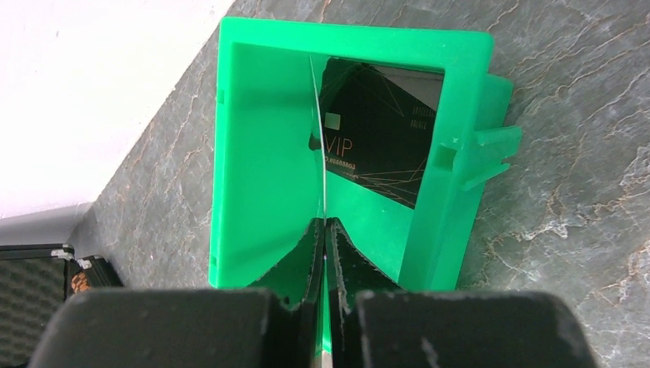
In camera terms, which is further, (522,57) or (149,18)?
(149,18)

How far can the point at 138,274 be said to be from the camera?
0.476m

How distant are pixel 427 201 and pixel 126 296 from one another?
0.294ft

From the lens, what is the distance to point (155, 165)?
15.51 inches

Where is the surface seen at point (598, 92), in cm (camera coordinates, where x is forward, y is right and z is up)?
(14.2, 11.0, 3.7)

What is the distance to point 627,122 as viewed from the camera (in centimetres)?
13.8

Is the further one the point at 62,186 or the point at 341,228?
the point at 62,186

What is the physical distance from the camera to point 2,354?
0.598 m

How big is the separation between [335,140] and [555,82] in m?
0.108

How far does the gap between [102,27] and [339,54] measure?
0.218 m

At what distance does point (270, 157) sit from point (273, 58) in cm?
5.1

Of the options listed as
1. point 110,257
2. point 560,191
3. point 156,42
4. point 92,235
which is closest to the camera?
point 560,191

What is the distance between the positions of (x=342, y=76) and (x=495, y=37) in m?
0.076

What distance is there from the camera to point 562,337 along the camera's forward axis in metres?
0.031

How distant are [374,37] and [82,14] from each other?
22.3 centimetres

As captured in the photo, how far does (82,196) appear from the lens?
1.709 ft

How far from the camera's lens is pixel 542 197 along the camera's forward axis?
0.527 feet

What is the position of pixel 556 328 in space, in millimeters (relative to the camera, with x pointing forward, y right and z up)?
(31, 20, -13)

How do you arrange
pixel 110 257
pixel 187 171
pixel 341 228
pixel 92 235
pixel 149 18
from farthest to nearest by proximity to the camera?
pixel 92 235 > pixel 110 257 > pixel 187 171 > pixel 149 18 > pixel 341 228

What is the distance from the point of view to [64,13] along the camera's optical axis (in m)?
0.230

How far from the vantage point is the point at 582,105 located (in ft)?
0.478

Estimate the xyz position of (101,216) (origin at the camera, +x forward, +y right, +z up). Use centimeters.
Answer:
(53.0, -33.0, -4.9)

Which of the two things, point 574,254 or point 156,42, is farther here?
point 156,42
